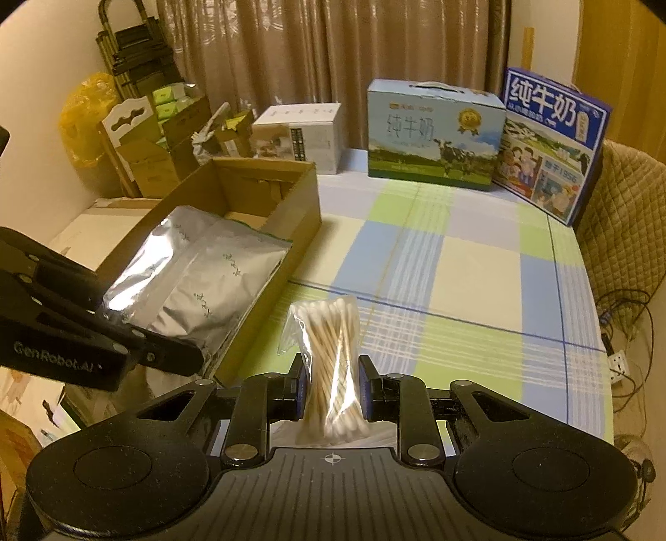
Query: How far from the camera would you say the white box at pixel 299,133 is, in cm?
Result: Somewhere near 59.2 centimetres.
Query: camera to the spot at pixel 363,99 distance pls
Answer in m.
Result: The camera is 1.360 metres from the spot at pixel 363,99.
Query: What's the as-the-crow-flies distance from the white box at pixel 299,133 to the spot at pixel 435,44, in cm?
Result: Roughly 101.6 centimetres.
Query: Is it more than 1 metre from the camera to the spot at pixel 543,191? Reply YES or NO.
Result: NO.
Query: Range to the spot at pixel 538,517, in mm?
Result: About 33 millimetres.
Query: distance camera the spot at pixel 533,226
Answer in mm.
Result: 522 millimetres or so.
